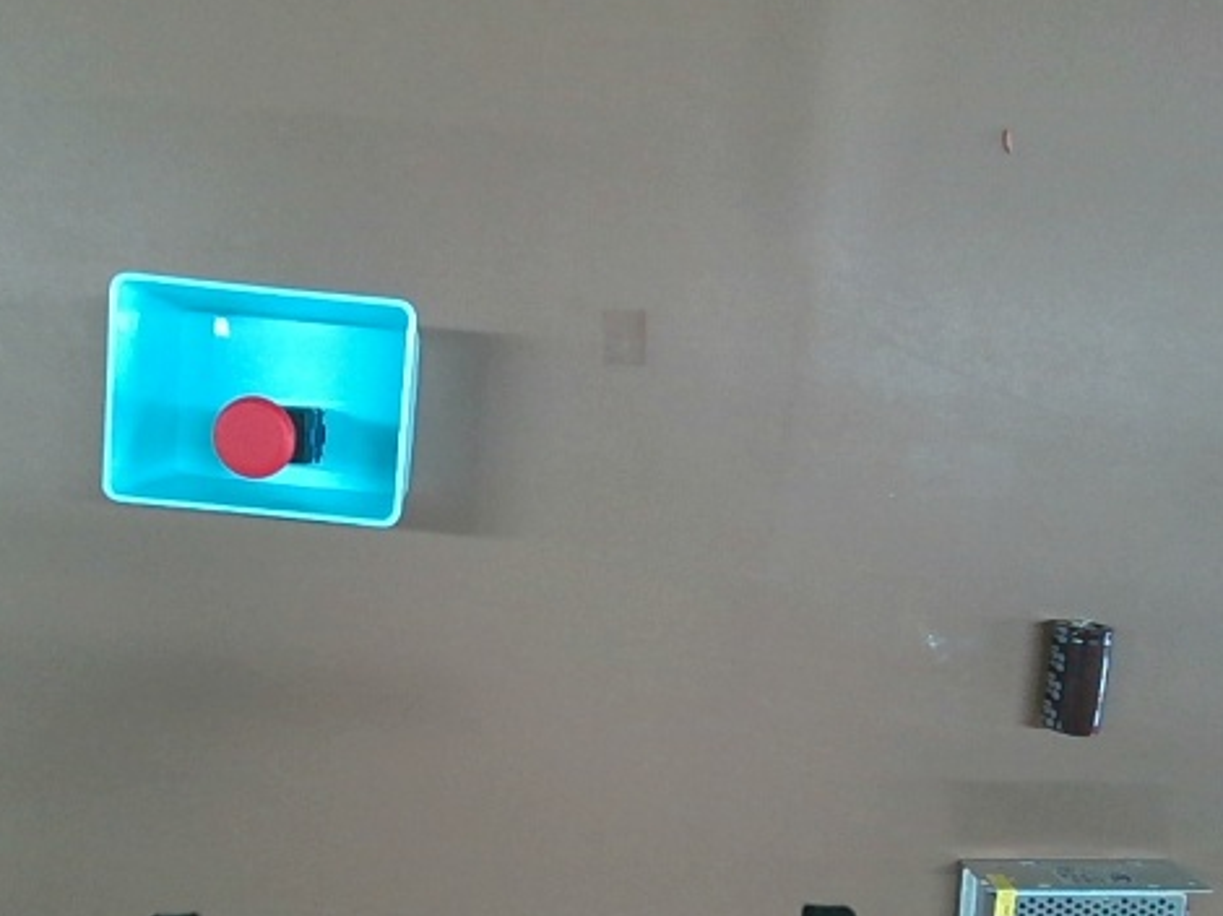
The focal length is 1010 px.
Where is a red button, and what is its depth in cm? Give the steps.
Location: (256, 435)
Opposite edges: (214, 437), (295, 437)
Span in the image = 295 − 214 = 81 px
Physical span ≈ 3.8 cm
Distance = focal length × physical span ÷ span in the image = 1010 × 3.8 ÷ 81 = 47.4 cm
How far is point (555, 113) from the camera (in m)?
0.534
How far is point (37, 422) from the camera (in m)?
0.550
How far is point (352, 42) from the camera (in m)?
0.528
